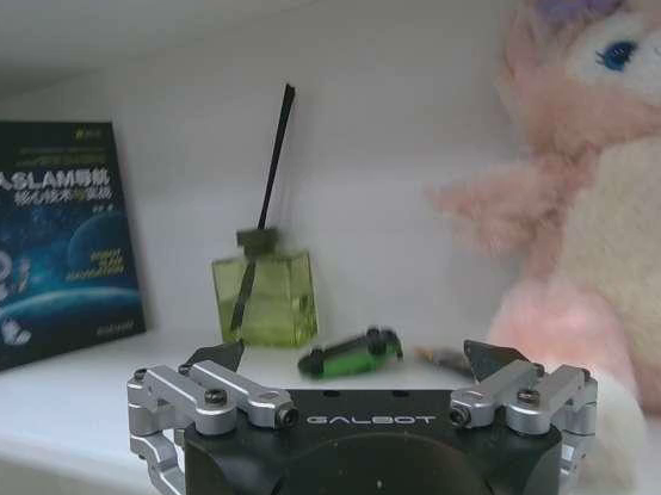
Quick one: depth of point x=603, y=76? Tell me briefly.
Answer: About 20.6 centimeters from the camera.
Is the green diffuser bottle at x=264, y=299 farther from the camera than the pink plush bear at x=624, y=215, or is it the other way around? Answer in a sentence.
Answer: The green diffuser bottle lies farther out.
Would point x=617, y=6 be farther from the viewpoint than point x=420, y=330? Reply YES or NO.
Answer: NO
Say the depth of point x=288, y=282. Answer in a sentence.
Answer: I'd say 34.7 centimeters.
